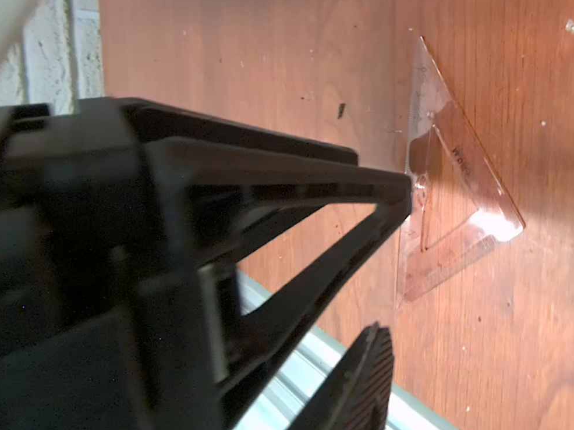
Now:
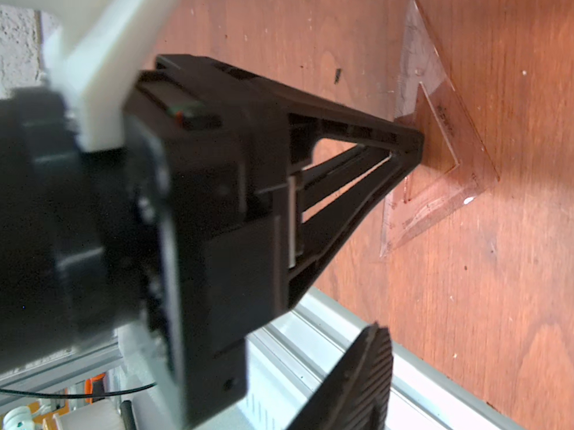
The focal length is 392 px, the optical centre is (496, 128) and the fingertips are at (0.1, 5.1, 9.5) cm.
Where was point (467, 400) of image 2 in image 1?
out of view
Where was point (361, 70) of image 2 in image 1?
[366, 106]
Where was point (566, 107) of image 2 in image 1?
out of view
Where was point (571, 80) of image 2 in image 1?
out of view
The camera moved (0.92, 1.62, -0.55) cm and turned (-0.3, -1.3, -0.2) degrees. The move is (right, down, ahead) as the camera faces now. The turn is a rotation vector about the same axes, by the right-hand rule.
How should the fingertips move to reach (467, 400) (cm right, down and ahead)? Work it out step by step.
Match in image 1: out of view, so can't triangulate
Depth ≈ 16.5 cm
Right of the camera ≈ -1.2 cm
Down from the camera ≈ 10.7 cm
From the fingertips = (right, down, depth) - fingertips = (-1.2, 10.7, 16.5) - (0.1, 5.1, 9.5) = (-1.3, 5.6, 7.0) cm
Between the fingers? no
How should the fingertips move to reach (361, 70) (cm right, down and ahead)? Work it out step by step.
Match in image 1: (366, 106)
Lens distortion: small
Without the rotation = (366, 106) rotated by (0.3, 1.3, 0.2) degrees = (376, 104)
Disparity in y = 104 - 70 = 34 px
Pixels from centre = 104 - 128 = -24 px
Depth = (focal length × move down - pixels from centre × move ahead) / disparity = (392 × 1.62 - (-24) × (-0.55)) / 34 = (635.04 - 13.2) / 34 = 621.84 / 34 = 18.3 cm
Right of the camera ≈ -6.3 cm
Down from the camera ≈ -2.5 cm
From the fingertips = (right, down, depth) - fingertips = (-6.3, -2.5, 18.3) - (0.1, 5.1, 9.5) = (-6.4, -7.6, 8.8) cm
Between the fingers? no
